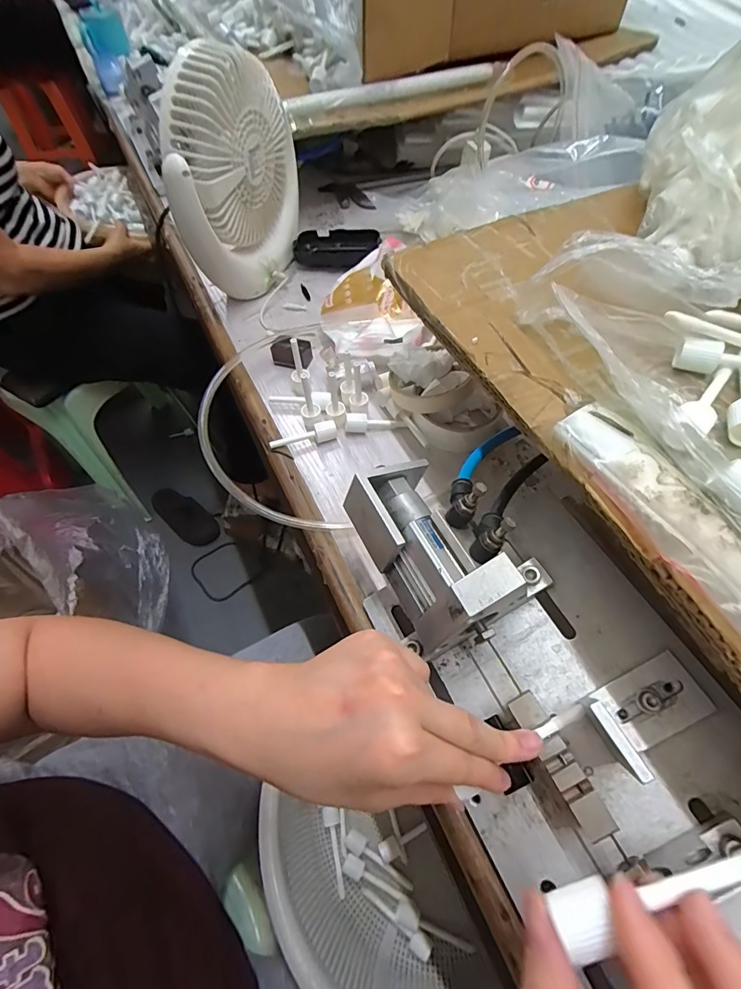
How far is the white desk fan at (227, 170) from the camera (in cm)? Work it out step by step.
Edge pixels: (217, 40), (235, 299)
Actual size across the line of sight ≈ 28.4 cm
Size in the image = √((235 - 217)² + (299 - 40)²) = 260 px
Focal length ≈ 440 px
Depth = focal length × actual size / size in the image = 440 × 28.4 / 260 = 48.1 cm
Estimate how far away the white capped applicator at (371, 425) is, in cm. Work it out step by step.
Edge pixels: (344, 424), (404, 423)
Actual size across the line of sight ≈ 5.9 cm
Size in the image = √((404 - 344)² + (424 - 423)²) = 60 px
Depth = focal length × actual size / size in the image = 440 × 5.9 / 60 = 43.3 cm
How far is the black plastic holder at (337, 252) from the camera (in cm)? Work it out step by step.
Edge pixels: (293, 247), (377, 247)
Actual size across the line of sight ≈ 11.0 cm
Size in the image = 377 - 293 = 84 px
Depth = focal length × actual size / size in the image = 440 × 11.0 / 84 = 57.6 cm
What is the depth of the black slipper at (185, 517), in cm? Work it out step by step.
Edge pixels: (159, 490), (212, 543)
Actual size across the line of sight ≈ 20.3 cm
Size in the image = √((212 - 159)² + (543 - 490)²) = 75 px
Depth = focal length × actual size / size in the image = 440 × 20.3 / 75 = 119.1 cm
